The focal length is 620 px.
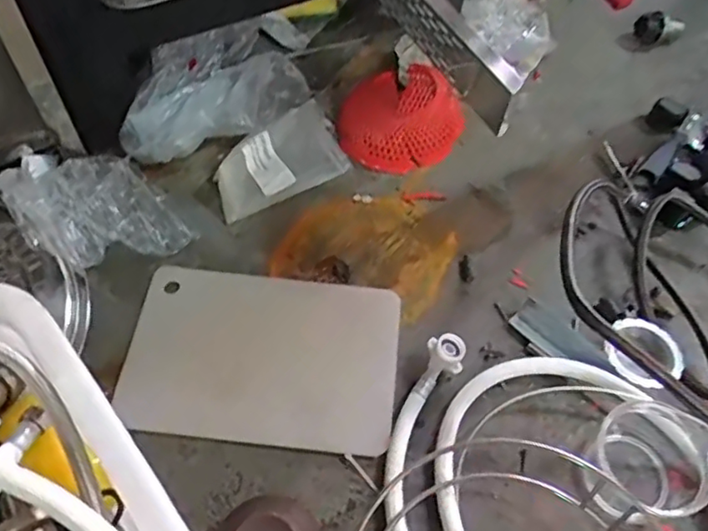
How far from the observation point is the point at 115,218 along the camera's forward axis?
74.4 cm

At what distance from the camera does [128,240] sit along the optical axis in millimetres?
741

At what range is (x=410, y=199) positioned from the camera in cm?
83.2

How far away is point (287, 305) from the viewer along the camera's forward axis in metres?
0.721

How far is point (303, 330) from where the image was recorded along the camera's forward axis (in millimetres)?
709

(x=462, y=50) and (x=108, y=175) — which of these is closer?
(x=462, y=50)

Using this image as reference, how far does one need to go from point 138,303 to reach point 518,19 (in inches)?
27.99

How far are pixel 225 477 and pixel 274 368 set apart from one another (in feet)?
0.411

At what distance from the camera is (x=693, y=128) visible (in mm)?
942

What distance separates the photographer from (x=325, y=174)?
83.9 cm

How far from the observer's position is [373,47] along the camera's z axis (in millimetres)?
978

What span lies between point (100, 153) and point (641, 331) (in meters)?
0.717

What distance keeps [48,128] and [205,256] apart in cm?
24.5

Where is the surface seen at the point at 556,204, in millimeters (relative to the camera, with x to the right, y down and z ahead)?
(281, -84, 866)

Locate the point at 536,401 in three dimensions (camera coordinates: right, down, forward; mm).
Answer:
(202, 150, 691)

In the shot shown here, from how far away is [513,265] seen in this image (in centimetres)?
77.4

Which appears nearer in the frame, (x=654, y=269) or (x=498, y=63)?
(x=498, y=63)

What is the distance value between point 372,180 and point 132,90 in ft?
1.130

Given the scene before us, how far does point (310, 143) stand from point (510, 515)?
51.9 centimetres

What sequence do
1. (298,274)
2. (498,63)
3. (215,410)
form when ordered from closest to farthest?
(498,63), (215,410), (298,274)

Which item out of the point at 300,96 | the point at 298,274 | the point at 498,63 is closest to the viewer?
the point at 498,63

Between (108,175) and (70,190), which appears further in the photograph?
(108,175)

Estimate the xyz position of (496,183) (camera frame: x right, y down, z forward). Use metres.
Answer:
(0.205, -0.119, 0.900)
